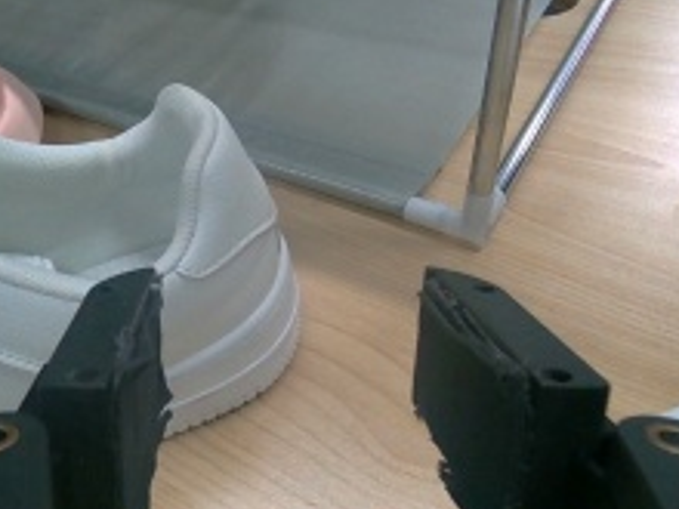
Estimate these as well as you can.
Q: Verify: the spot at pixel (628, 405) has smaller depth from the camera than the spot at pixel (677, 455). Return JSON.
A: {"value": false}
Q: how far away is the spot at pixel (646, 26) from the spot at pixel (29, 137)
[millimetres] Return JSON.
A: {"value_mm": 336}
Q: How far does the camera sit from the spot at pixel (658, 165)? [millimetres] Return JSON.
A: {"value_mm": 324}
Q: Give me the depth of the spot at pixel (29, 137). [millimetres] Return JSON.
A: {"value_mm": 311}
